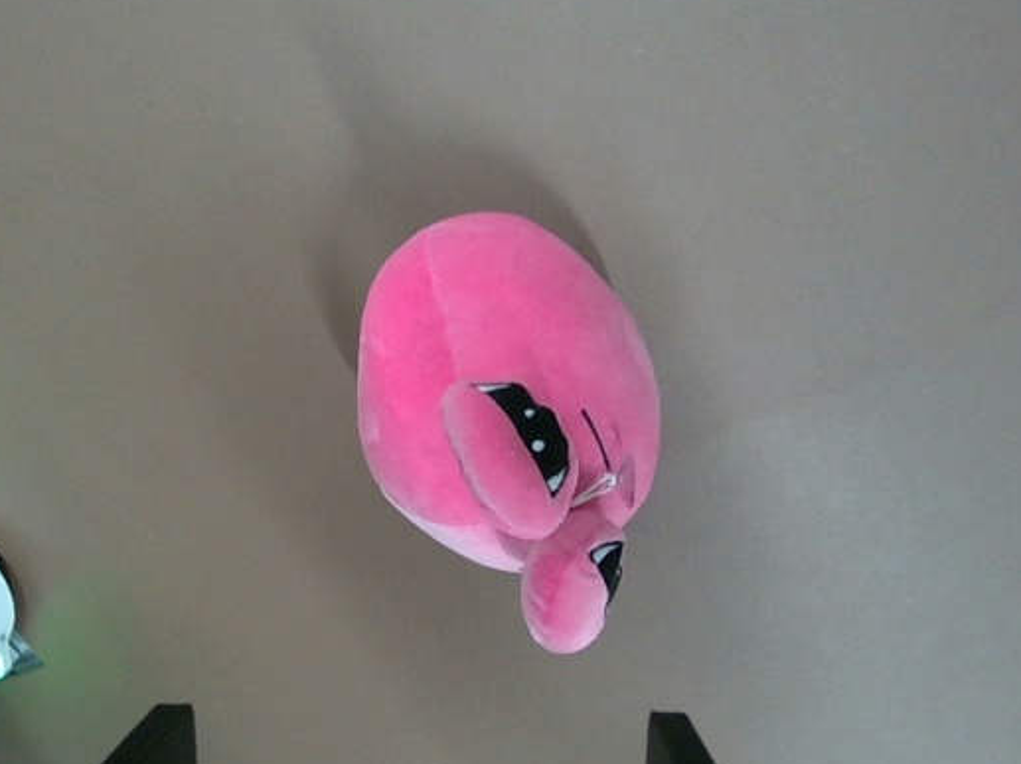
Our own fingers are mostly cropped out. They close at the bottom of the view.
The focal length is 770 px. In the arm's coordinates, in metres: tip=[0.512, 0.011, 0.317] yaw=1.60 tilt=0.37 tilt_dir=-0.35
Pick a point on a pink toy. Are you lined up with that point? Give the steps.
Pink toy: pixel (494, 409)
Spot straight below the gripper: (487, 504)
Offset right in the image ≈ 0.001 m
Offset up in the image ≈ 0.028 m
Image right, in the arm's axes = (cos(yaw), sin(yaw)) = (cos(1.60), sin(1.60)) = (-0.029, 1.000)
Image up, in the arm's axes = (-sin(yaw), cos(yaw)) = (-1.000, -0.029)
Move = offset right × image right + offset up × image up = 0.001 × (-0.029, 1.000) + 0.028 × (-1.000, -0.029) = (-0.028, 0.000) m
Target = tip + move = (0.512, 0.011) + (-0.028, 0.000) = (0.484, 0.011) m
Length of the move = √((-0.028)² + 0.000²) = 0.028 m
Lined up (within 0.02 m)? 0.028 ≥ 0.02, so no
